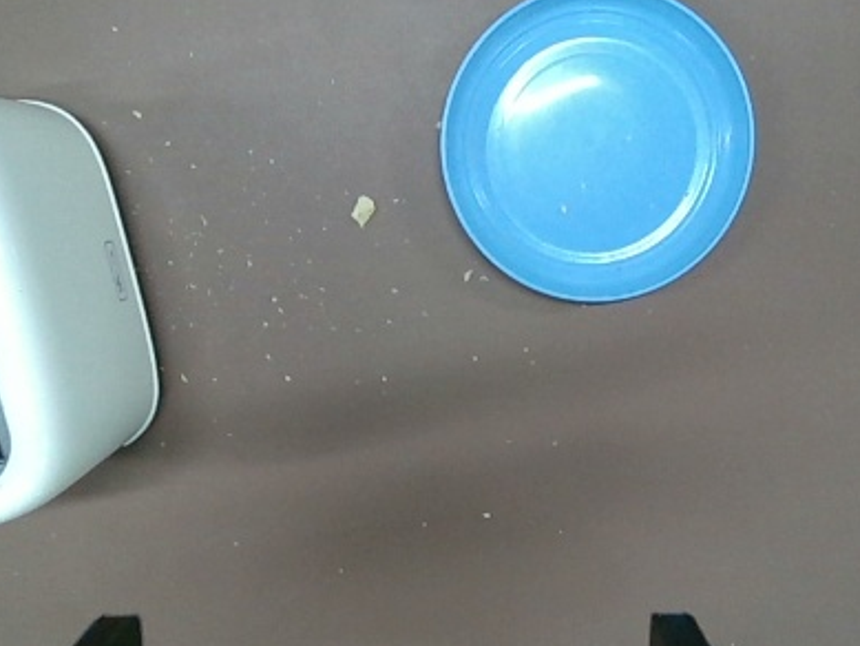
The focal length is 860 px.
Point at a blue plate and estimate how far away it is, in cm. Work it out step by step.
Pixel: (595, 122)
Edges: (443, 141), (752, 141)
Apparent size = 752 − 443 = 309 px
Real size ≈ 19.7 cm
Distance = focal length × real size / apparent size = 860 × 19.7 / 309 = 54.8 cm
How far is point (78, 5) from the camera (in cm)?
54.2
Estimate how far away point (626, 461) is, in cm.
59.3
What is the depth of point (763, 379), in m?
0.59
